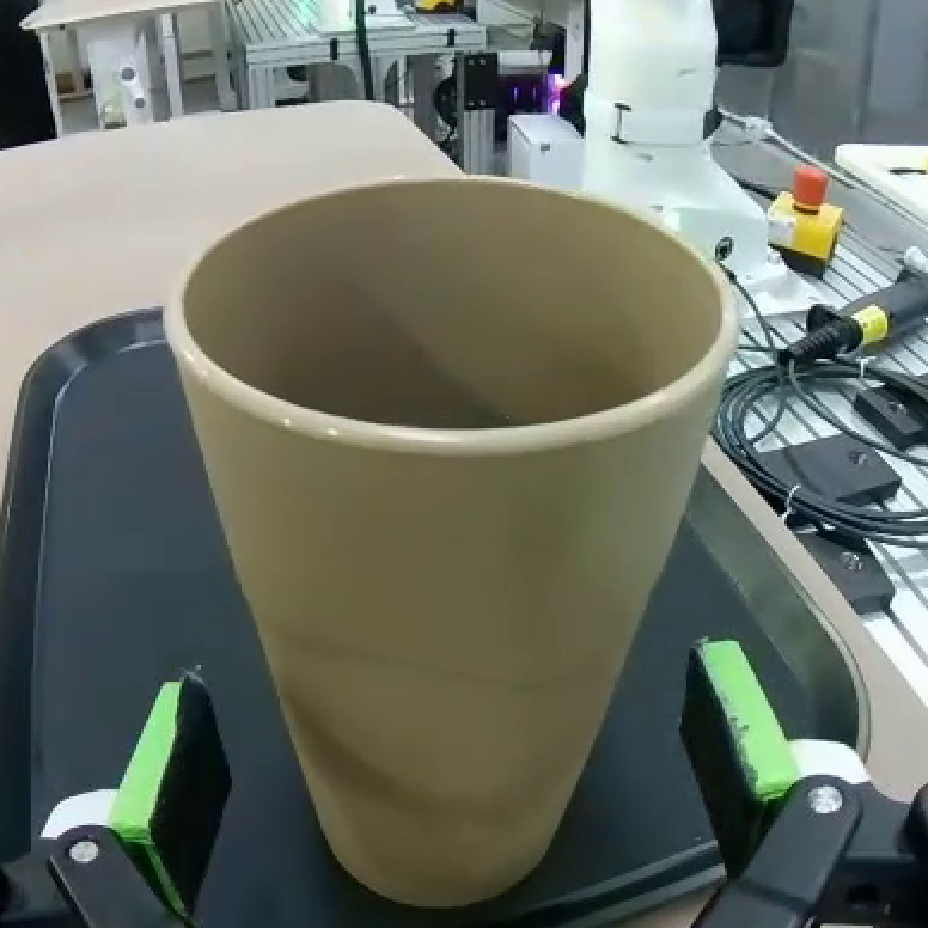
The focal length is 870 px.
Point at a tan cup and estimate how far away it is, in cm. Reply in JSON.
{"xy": [450, 381], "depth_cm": 18.2}
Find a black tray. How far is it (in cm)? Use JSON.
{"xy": [116, 596], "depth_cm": 28.9}
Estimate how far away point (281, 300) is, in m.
0.16
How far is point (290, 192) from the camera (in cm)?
59.6
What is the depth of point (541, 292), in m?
0.17
